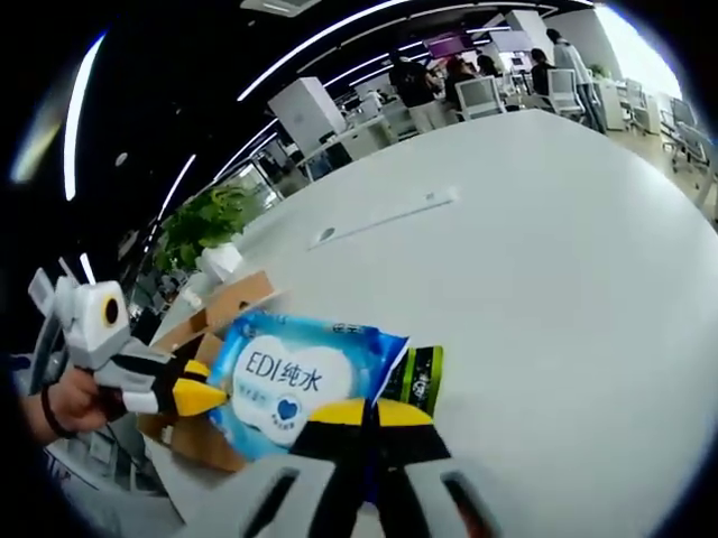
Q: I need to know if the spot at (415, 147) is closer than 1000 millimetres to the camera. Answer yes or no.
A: Yes.
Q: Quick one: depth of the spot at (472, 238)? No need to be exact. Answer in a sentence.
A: The spot at (472, 238) appears at a camera distance of 249 millimetres.
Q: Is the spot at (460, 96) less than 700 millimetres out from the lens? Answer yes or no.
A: No.
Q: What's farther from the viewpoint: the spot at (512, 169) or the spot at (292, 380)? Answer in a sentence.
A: Of the spot at (512, 169) and the spot at (292, 380), the one with the larger depth is the spot at (512, 169).
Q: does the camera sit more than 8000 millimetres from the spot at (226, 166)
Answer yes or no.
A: No.
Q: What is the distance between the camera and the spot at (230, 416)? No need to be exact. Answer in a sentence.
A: The distance between the lens and the spot at (230, 416) is 139 millimetres.
